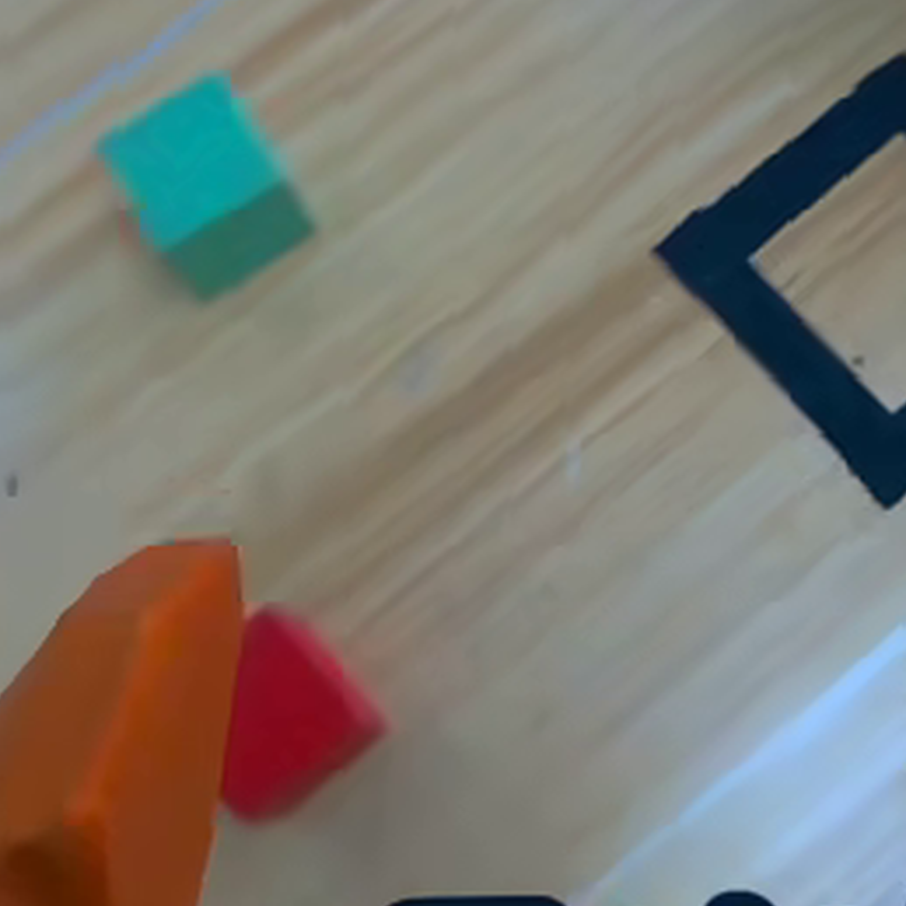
Is the green cube seen at (222, 211) wider than a width of 85 millimetres? Format: JSON
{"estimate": false}
Does the green cube seen at (222, 211) have to shift right or left so it's in the horizontal middle of the photo? Format: JSON
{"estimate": "right"}
